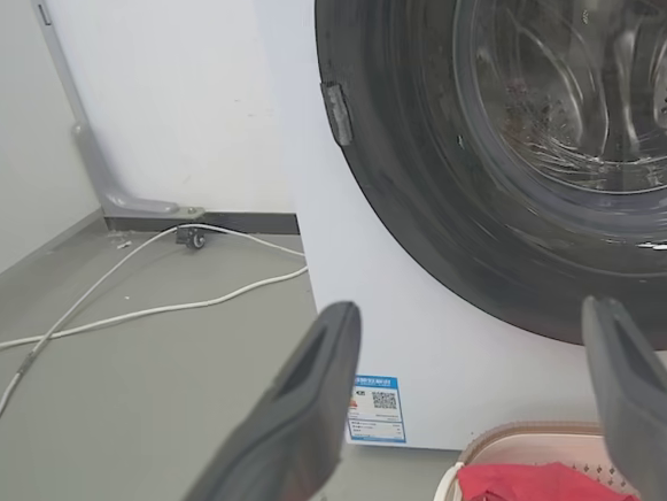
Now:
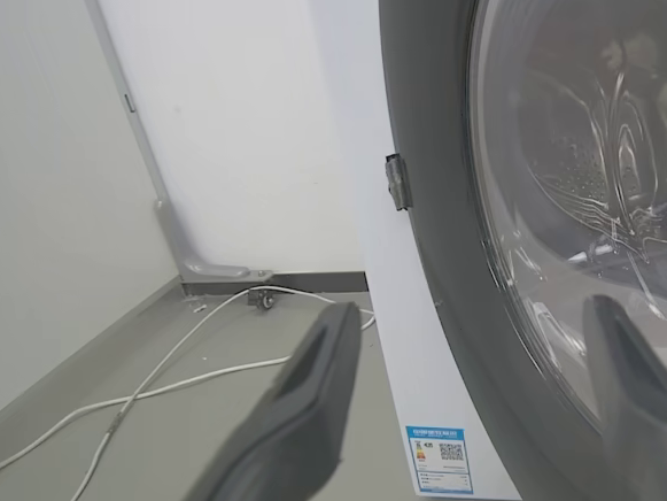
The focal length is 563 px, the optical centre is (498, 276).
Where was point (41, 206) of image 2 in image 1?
out of view
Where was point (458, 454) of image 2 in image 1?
[391, 403]
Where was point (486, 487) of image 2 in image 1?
[419, 436]
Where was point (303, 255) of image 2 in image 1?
[238, 194]
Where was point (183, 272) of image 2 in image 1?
[105, 205]
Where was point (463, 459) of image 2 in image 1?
[396, 407]
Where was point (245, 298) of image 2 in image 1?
[173, 235]
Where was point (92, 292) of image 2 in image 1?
[1, 221]
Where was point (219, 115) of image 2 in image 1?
[146, 35]
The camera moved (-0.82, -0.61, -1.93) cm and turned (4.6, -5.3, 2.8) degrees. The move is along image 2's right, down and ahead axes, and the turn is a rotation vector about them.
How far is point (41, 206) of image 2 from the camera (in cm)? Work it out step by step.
In image 1: out of view, so can't triangulate
Depth by eye ≈ 94.0 cm
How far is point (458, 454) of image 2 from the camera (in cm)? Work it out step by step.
In image 1: (391, 403)
Lens distortion: small
Corrected for the turn = (391, 403) rotated by (-4.6, 5.3, -2.8) degrees = (450, 453)
Parallax in x = 450 − 458 = -8 px, too small to triangulate
Depth by eye ≈ 65.7 cm
